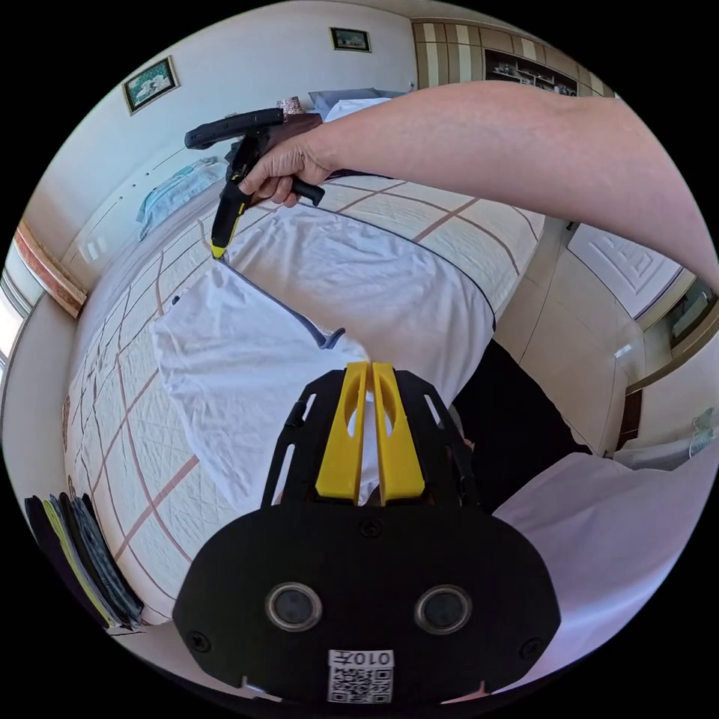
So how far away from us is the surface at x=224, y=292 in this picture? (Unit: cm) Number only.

32.5

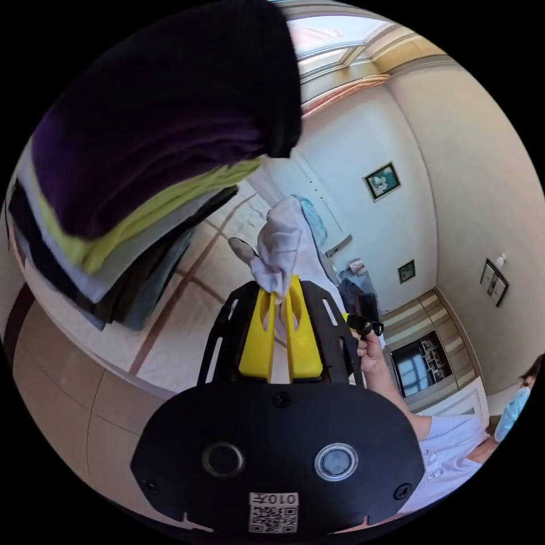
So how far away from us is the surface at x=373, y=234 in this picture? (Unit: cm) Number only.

222.0

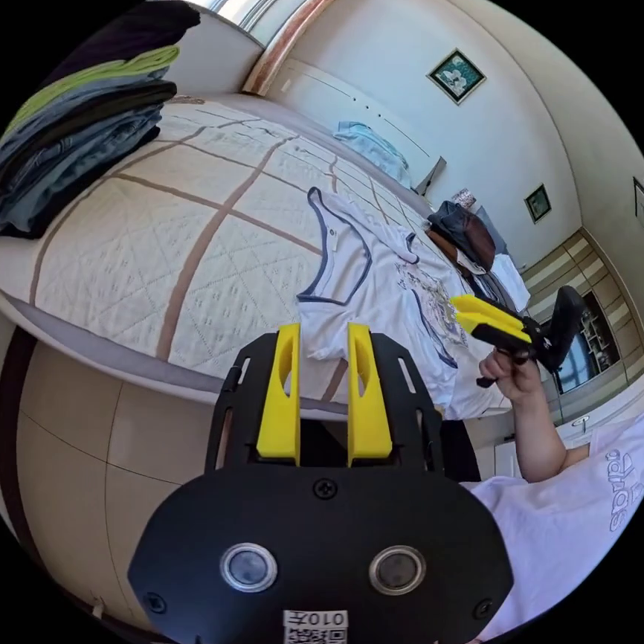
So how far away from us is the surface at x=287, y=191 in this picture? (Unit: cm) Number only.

33.1

